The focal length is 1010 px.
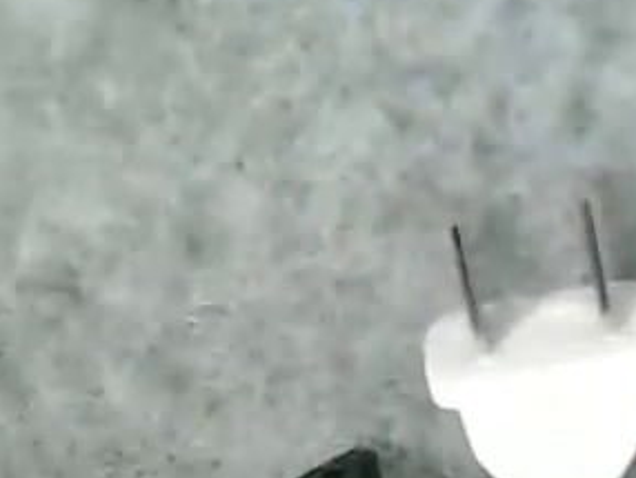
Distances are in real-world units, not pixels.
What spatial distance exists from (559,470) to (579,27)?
55 millimetres

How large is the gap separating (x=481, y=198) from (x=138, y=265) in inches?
1.75

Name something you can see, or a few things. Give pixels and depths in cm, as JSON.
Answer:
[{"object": "white two-prong plug", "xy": [550, 392], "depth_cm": 12.1}]

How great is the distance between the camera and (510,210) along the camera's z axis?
121 mm

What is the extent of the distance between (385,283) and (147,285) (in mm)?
31

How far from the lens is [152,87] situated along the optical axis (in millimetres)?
122

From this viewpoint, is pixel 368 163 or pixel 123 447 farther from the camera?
pixel 123 447

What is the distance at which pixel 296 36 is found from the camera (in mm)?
116

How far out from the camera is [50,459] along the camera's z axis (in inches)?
5.79

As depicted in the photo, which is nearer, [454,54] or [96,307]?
[454,54]

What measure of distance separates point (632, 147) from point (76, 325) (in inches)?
2.95

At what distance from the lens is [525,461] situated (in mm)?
126

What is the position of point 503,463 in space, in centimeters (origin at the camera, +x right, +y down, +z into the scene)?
(2.4, 2.9, 12.7)

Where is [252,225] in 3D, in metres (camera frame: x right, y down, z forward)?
(-0.008, -0.002, 0.127)

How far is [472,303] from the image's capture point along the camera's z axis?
0.125m

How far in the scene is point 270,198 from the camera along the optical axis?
0.412 ft

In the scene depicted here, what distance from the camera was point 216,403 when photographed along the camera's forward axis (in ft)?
0.457
